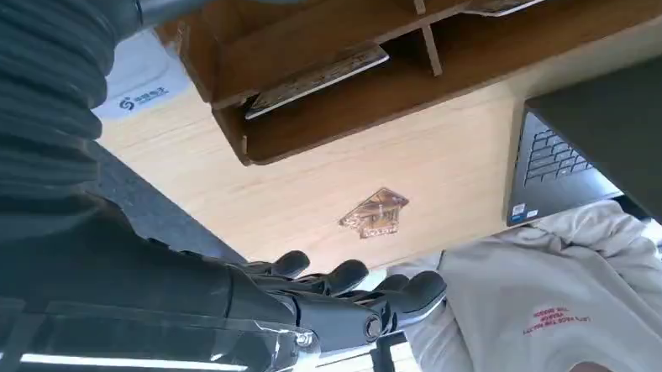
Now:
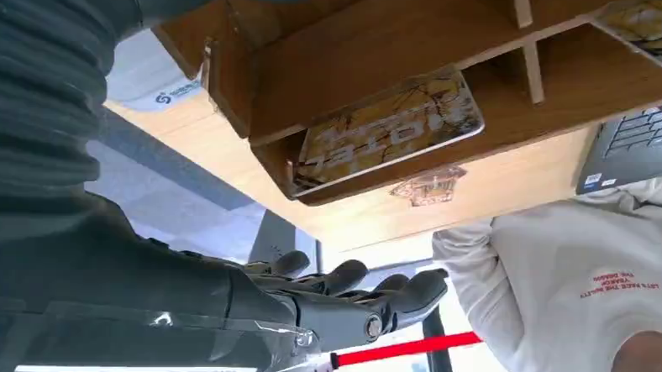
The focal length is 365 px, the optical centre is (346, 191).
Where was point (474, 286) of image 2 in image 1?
[424, 330]
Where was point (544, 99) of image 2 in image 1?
[442, 72]
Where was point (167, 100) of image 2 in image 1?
[130, 106]
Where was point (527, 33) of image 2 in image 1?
[423, 17]
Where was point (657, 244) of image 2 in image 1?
[584, 280]
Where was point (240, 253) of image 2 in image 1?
hidden
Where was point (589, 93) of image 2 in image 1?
[473, 69]
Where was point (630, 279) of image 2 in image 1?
[565, 313]
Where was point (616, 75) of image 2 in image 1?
[490, 57]
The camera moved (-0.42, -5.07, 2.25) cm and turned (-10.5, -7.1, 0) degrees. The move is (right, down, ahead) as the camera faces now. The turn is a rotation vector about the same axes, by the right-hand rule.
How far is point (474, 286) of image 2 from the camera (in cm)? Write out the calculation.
Match in image 1: (424, 330)
Lens distortion: small
Corrected for the turn = (424, 330) rotated by (10.5, 7.1, 0) degrees = (468, 261)
Parallax in y = 261 - 286 = -25 px
Pixels from centre = 261 - 191 = 70 px
Depth = (focal length * move down - pixels from centre * move ahead) / parallax = (365 * (-5.07) - 70 * 2.25) / (-25) = (-1850.55 - 157.5) / (-25) = -2008.05 / (-25) = 80.3 cm
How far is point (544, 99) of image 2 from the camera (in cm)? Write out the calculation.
Match in image 1: (442, 72)
Lens distortion: small
Corrected for the turn = (442, 72) rotated by (10.5, 7.1, 0) degrees = (503, -15)
Parallax in y = -15 - 99 = -114 px
Pixels from centre = -15 - 191 = -206 px
Depth = (focal length * move down - pixels from centre * move ahead) / parallax = (365 * (-5.07) - (-206) * 2.25) / (-114) = (-1850.55 - (-463.5)) / (-114) = -1387.05 / (-114) = 12.2 cm
